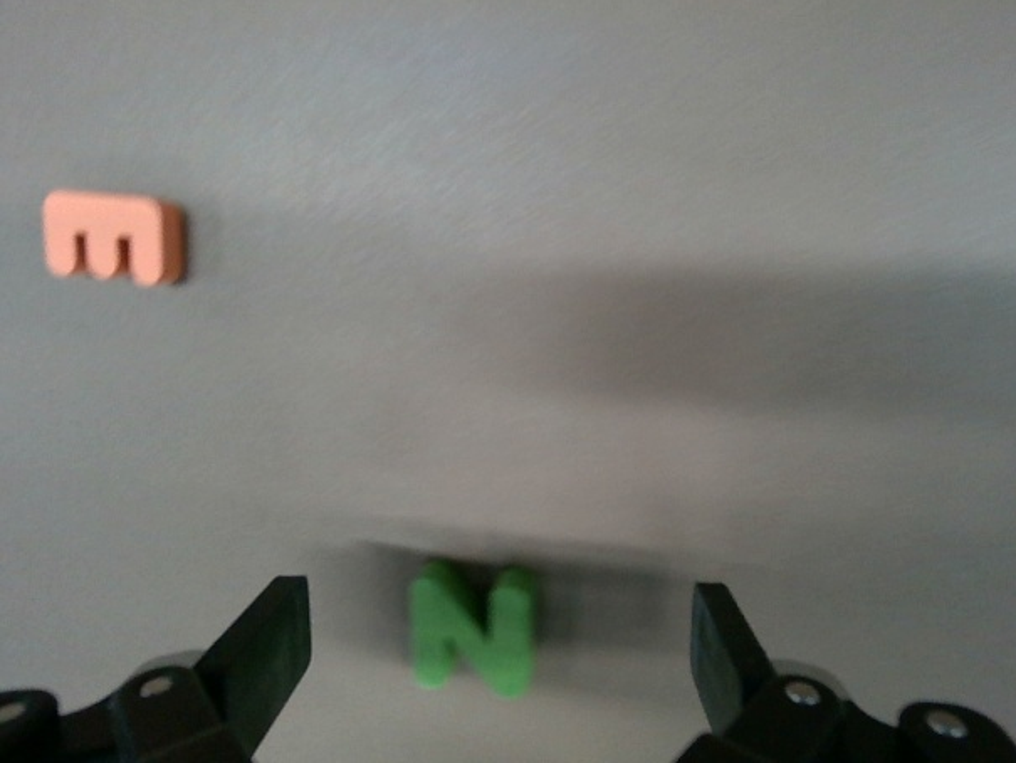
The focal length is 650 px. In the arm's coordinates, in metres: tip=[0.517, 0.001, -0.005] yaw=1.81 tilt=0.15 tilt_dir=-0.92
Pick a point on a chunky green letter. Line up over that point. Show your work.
Chunky green letter: at (445, 612)
Where the gripper would land: (501, 613)
Error right in the picture: about -0.013 m
Error up in the picture: about 0.001 m
Picture right, in the arm's axes = (cos(yaw), sin(yaw)) = (cos(1.81), sin(1.81)) = (-0.237, 0.972)
Picture up, in the arm's axes = (-sin(yaw), cos(yaw)) = (-0.972, -0.237)
Move = error right * picture right + error up * picture up = -0.013 * (-0.237, 0.972) + 0.001 * (-0.972, -0.237) = (0.002, -0.013) m
New position = tip + move = (0.517, 0.001) + (0.002, -0.013) = (0.519, -0.012) m
Length of the move = sqrt(0.002^2 + (-0.013)^2) = 0.013 m
Lined up before the move (within 0.02 m)? 0.013 < 0.02, so yes
